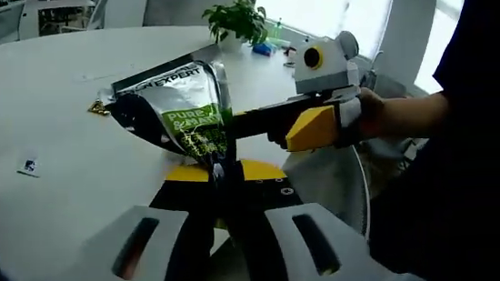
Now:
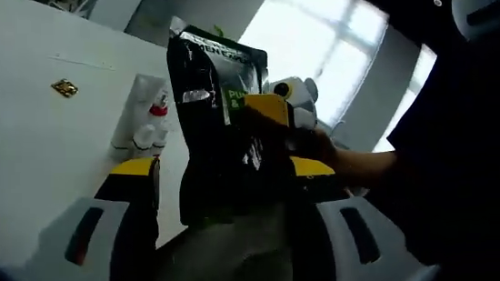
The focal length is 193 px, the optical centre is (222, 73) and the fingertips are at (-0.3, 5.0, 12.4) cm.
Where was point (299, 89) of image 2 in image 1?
[332, 54]
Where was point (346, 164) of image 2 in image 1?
[397, 114]
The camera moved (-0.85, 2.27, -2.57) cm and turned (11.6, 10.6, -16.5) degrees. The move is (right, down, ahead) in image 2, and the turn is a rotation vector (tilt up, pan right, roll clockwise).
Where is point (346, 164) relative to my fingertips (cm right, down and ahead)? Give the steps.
In image 1: (397, 114)
Lens distortion: too large to triangulate
Estimated depth ≈ 23.2 cm
Right of the camera ≈ 19.5 cm
Down from the camera ≈ 14.3 cm
From the fingertips = (right, down, depth) − fingertips = (19.5, 14.3, 23.2) − (-0.3, 5.0, 12.4) = (19.8, 9.3, 10.8) cm
Would closing now pinch that exact spot? no
